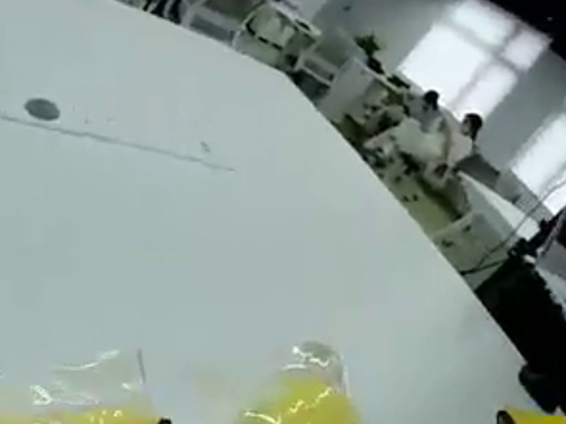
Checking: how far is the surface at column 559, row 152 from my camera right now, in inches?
The range from the camera to the surface at column 559, row 152 is 154.4 in.
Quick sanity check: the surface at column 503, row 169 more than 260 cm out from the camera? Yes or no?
Yes
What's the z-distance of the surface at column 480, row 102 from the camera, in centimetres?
The camera sees the surface at column 480, row 102 at a depth of 461.6 cm.
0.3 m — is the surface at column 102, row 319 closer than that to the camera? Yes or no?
Yes
